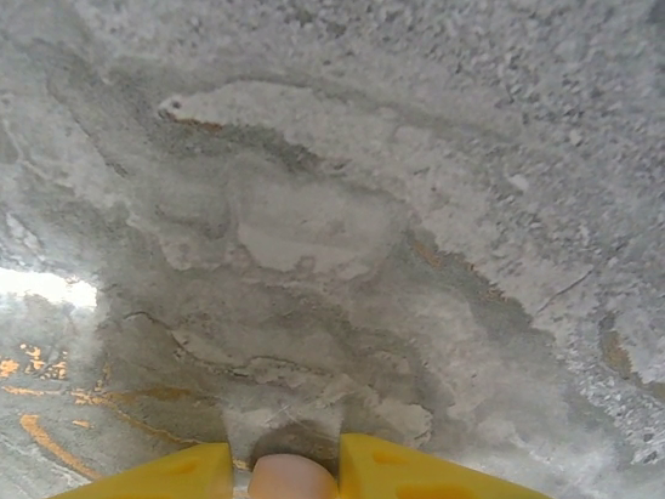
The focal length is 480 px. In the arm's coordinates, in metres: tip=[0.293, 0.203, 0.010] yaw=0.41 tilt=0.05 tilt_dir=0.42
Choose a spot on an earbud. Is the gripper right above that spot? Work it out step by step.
Earbud: at (294, 492)
Going straight down, the gripper lands at: (283, 459)
Gap right in the image ≈ 0.001 m
Gap up in the image ≈ 0.001 m
Image right, in the arm's axes = (cos(yaw), sin(yaw)) = (cos(0.41), sin(0.41)) = (0.917, 0.399)
Image up, in the arm's axes = (-sin(yaw), cos(yaw)) = (-0.399, 0.917)
Move = gap right * image right + gap up * image up = 0.001 * (0.917, 0.399) + 0.001 * (-0.399, 0.917) = (0.001, 0.001) m
Goal = tip + move = (0.293, 0.203) + (0.001, 0.001) = (0.294, 0.204) m
Length of the move = sqrt(0.001^2 + 0.001^2) = 0.001 m
Lined up (within 0.02 m)? 0.001 < 0.02, so yes
